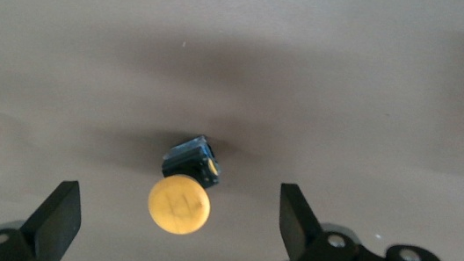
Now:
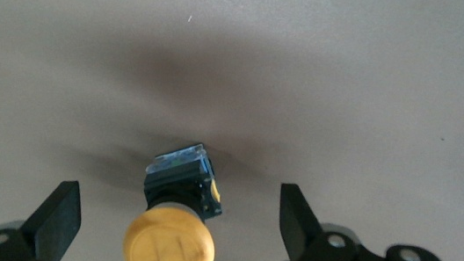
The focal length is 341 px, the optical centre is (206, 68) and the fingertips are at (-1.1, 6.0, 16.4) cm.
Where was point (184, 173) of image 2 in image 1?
[189, 156]
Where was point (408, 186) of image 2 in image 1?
[371, 157]
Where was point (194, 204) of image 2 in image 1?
[196, 175]
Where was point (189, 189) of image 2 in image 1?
[192, 166]
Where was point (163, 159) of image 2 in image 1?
[176, 149]
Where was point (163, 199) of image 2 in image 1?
[174, 172]
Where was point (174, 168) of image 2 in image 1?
[182, 154]
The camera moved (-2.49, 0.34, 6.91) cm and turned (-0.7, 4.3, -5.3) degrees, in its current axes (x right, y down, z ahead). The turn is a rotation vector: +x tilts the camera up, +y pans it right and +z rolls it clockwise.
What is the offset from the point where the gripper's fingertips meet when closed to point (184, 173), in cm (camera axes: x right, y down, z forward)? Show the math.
Match in image 1: (189, 156)
Lens distortion: small
With the camera's turn undone = (189, 156) rotated by (0.7, -4.3, 5.3) degrees = (155, 149)
Shift in x = 155 - 184 = -29 px
Pixels from centre = 155 - 206 = -51 px
Depth = (focal length × move right - pixels from centre × move ahead) / shift = (341 × (-2.49) - (-51) × 6.91) / (-29) = (-849.09 - (-352.41)) / (-29) = -496.68 / (-29) = 17.1 cm
Right of the camera = (x - centre x) × depth / focal length = (184 - 206) × 17.1 / 341 = -1.1 cm
Down from the camera = (y - centre y) × depth / focal length = (173 - 68) × 17.1 / 341 = 5.3 cm
Offset = (right, down, depth) - fingertips = (-1.1, 5.3, 17.1) - (-1.1, 6.0, 16.4) = (0.0, -0.7, 0.7) cm
If I closed now, would that point be between the fingertips? maybe
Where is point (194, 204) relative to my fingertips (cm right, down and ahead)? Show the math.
Match in image 1: (196, 175)
Lens distortion: small
With the camera's turn undone = (196, 175) rotated by (0.7, -4.3, 5.3) degrees = (161, 169)
Shift in y = 169 - 204 = -35 px
Pixels from centre = 169 - 68 = 101 px
Depth = (focal length × move down - pixels from centre × move ahead) / shift = (341 × 0.34 - 101 × 6.91) / (-35) = (115.94 - 697.91) / (-35) = -581.97 / (-35) = 16.6 cm
Right of the camera = (x - centre x) × depth / focal length = (194 - 206) × 16.6 / 341 = -0.6 cm
Down from the camera = (y - centre y) × depth / focal length = (204 - 68) × 16.6 / 341 = 6.6 cm
Offset = (right, down, depth) - fingertips = (-0.6, 6.6, 16.6) - (-1.1, 6.0, 16.4) = (0.5, 0.6, 0.2) cm
If I closed now, would that point be between the fingertips? yes
